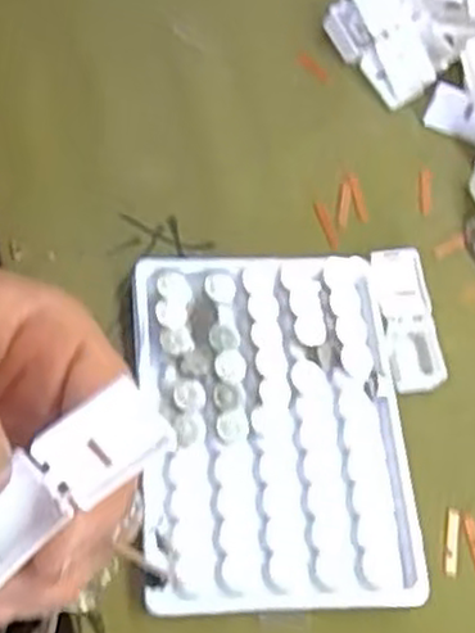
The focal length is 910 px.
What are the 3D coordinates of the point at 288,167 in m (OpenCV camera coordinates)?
(0.022, -0.065, 0.397)

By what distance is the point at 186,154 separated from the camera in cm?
38.9

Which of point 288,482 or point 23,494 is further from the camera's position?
point 288,482

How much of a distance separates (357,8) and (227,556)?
0.826 ft

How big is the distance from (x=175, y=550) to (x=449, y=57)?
0.251 metres

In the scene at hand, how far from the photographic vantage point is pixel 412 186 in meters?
0.403

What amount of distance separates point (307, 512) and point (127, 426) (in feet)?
0.452

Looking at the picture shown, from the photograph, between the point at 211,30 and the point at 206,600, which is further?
the point at 211,30

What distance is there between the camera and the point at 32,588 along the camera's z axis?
20.5 cm

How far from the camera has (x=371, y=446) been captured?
1.097ft

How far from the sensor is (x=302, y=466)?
0.329 metres

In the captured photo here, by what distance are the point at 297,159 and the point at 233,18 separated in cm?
8.2

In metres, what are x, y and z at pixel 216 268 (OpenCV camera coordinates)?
(-0.008, -0.019, 0.356)

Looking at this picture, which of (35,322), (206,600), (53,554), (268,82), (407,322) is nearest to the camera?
(53,554)

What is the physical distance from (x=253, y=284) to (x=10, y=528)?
167 mm

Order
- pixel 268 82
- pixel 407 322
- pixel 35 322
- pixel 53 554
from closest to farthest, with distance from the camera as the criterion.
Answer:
1. pixel 53 554
2. pixel 35 322
3. pixel 407 322
4. pixel 268 82

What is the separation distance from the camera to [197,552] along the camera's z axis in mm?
310

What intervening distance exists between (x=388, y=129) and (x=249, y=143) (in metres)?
0.066

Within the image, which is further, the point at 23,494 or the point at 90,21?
the point at 90,21

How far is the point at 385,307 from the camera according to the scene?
1.185 feet

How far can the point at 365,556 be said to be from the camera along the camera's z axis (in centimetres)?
31.8

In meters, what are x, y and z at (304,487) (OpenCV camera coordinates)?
(0.023, 0.060, 0.327)

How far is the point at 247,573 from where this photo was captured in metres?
0.310
